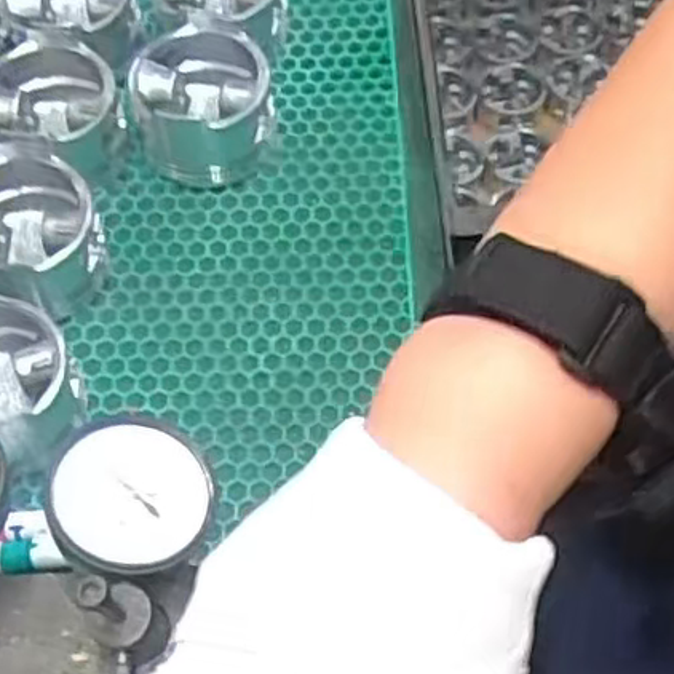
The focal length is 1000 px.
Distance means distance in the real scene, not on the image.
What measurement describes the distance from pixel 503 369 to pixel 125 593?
14.6 centimetres

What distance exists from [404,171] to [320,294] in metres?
0.098

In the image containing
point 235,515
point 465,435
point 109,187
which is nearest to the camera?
point 465,435

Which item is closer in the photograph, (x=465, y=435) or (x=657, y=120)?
(x=465, y=435)

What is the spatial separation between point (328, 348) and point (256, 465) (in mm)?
79

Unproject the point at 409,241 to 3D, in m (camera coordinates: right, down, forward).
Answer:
(0.042, -0.052, 0.581)

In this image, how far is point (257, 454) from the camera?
1.671 feet

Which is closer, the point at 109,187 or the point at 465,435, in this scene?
the point at 465,435

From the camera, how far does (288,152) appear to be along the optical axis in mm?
620

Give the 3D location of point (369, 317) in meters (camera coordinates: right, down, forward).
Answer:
(0.019, -0.009, 0.554)

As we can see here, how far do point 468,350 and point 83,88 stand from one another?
44.2 centimetres

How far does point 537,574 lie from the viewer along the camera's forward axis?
0.246 metres

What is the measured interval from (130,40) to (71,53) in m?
0.063

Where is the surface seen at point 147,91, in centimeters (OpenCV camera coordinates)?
(-10.7, -13.6, 59.8)

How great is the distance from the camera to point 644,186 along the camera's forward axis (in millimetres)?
276

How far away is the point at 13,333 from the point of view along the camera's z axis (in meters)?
0.528

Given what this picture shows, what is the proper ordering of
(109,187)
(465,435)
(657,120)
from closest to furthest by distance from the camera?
(465,435)
(657,120)
(109,187)

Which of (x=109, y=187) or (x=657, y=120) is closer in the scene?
(x=657, y=120)

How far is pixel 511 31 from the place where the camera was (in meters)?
1.432

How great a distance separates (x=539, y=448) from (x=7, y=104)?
449 mm

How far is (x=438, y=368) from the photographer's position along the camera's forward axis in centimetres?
25.9

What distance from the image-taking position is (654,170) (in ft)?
0.905

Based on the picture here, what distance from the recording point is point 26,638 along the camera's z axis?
0.337 m
